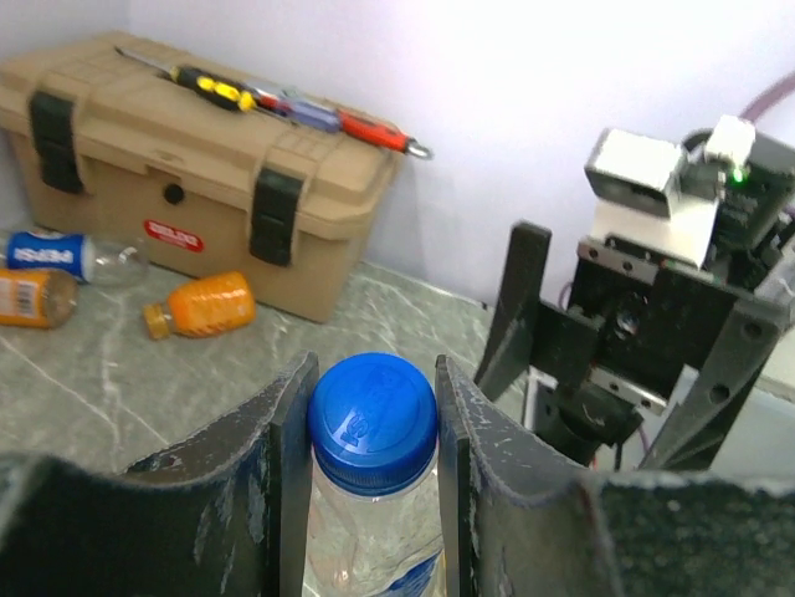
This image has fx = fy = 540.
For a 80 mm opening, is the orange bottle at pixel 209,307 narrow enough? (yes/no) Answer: yes
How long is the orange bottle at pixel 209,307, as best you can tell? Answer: ~116 mm
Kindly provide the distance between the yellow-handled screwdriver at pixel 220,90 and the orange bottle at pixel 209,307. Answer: ~244 mm
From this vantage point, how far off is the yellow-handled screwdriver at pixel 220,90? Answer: ~597 mm
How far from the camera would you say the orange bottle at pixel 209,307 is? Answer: ~606 mm
